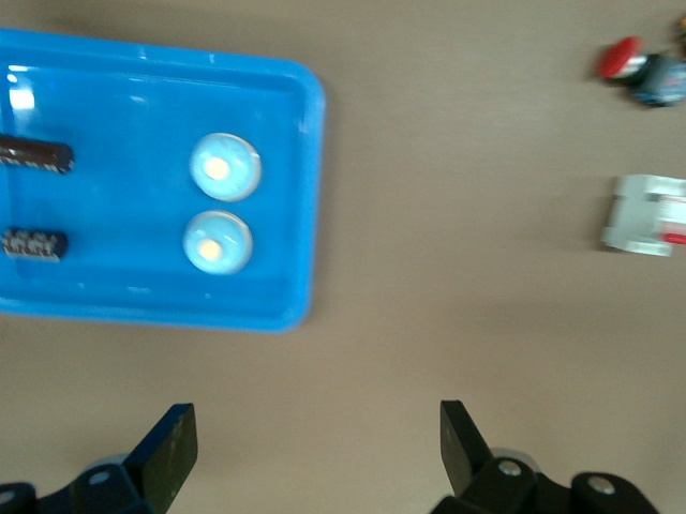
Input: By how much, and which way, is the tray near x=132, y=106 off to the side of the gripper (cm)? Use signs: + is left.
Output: 19.3
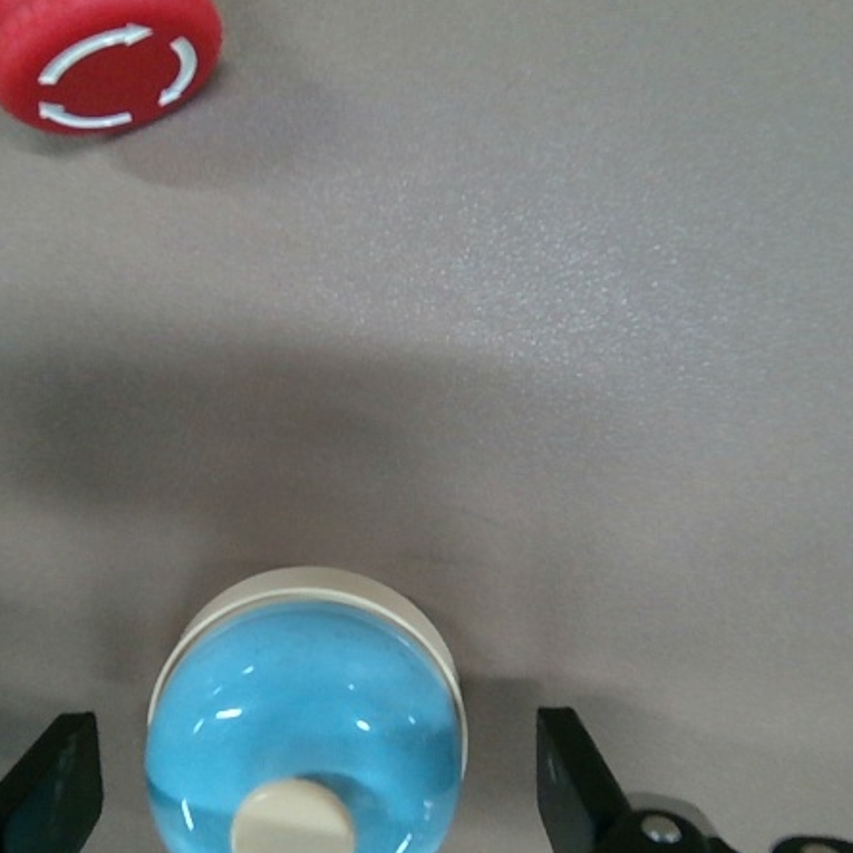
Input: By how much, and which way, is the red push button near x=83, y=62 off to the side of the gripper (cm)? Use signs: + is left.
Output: 3.3
